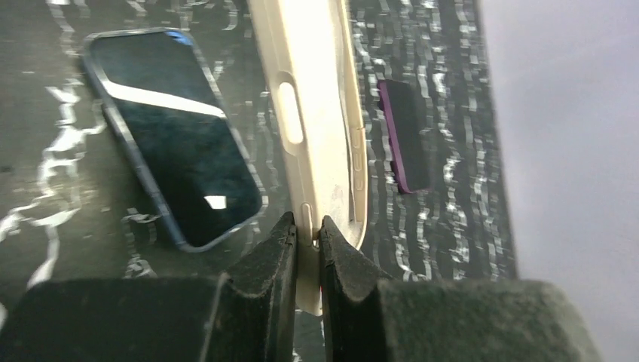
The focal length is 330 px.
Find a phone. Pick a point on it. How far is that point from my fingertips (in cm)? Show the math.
Where the fingertips would meet: at (308, 223), depth: about 14.9 cm
Phone: at (149, 75), depth: about 21.2 cm
Ahead = object depth - fingertip depth = 21.2 - 14.9 = 6.3 cm
Right of the fingertips: about -10.5 cm
Down from the fingertips: about -8.9 cm
Distance = sqrt(ahead^2 + right^2 + down^2) = sqrt(6.3^2 + (-10.5)^2 + (-8.9)^2) = 15.1 cm
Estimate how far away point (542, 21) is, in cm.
65.6
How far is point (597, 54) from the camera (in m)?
0.589
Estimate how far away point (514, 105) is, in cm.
68.3
